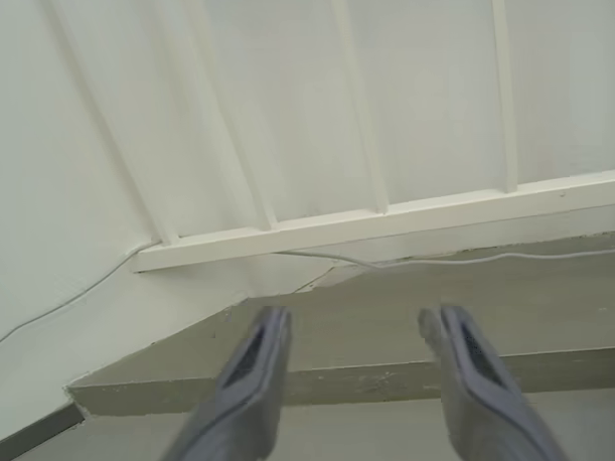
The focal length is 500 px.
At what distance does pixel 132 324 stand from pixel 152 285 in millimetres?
85

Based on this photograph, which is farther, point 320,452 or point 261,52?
point 261,52

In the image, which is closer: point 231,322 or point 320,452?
point 320,452

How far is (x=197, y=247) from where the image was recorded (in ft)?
2.874

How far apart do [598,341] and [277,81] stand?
2.344 ft

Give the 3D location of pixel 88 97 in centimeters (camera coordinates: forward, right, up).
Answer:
(83.8, -35.1, 21.2)

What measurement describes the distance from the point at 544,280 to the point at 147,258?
70.1 centimetres

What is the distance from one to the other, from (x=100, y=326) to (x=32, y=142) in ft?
1.113

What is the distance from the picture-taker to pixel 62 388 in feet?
3.001

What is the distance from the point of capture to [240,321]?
0.977 m

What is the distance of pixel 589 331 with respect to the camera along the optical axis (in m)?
0.661

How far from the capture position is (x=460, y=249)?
97.0 centimetres

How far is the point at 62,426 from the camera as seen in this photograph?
0.927 metres

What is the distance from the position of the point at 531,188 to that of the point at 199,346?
2.115 feet

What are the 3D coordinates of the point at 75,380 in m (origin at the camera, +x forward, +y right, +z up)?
(0.924, -0.433, -0.284)

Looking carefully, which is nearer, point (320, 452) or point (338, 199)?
point (320, 452)

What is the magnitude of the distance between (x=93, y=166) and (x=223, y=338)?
1.241ft

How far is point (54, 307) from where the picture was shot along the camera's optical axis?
876 mm

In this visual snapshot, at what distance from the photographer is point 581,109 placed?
2.835 feet

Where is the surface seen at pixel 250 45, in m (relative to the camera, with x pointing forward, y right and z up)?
(0.952, -0.103, 0.337)

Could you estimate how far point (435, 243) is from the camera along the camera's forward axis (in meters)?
0.975
